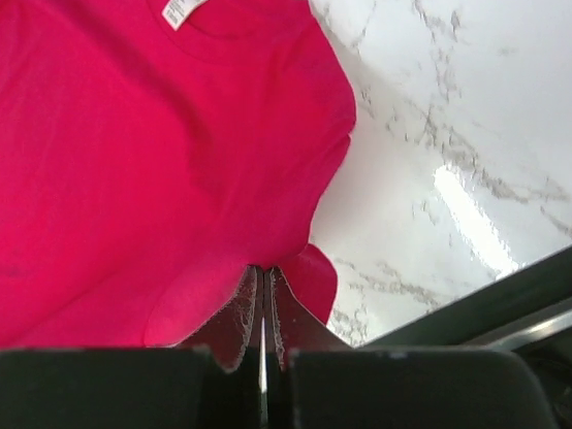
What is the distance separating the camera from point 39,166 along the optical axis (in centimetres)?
39.5

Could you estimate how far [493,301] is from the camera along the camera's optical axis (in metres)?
0.29

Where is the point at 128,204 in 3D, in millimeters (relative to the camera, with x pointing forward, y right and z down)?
(371, -147, -9)

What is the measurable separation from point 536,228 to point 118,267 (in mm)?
351

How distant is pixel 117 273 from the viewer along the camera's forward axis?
38.2 centimetres

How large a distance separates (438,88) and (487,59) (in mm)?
36

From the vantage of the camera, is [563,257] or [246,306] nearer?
[246,306]

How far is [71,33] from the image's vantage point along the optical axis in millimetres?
366

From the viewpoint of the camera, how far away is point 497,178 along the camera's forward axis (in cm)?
28.6

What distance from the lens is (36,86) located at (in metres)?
0.39

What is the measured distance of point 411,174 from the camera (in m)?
0.30

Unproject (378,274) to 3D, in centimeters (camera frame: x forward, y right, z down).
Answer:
(31.5, 7.1, 4.7)

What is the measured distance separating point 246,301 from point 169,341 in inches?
10.27

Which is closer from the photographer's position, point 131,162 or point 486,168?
point 486,168

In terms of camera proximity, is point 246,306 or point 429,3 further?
point 429,3

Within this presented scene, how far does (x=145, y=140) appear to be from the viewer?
36.0 centimetres

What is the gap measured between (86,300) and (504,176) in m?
0.38

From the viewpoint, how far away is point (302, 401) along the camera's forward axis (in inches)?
1.31

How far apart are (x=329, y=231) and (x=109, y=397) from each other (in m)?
0.30

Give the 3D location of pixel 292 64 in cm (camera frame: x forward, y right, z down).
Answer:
(31.6, 0.5, -11.7)

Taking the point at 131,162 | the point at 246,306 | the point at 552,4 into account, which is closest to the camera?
the point at 246,306

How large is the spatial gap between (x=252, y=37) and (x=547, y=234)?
0.859ft

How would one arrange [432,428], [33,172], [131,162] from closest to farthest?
[432,428], [131,162], [33,172]
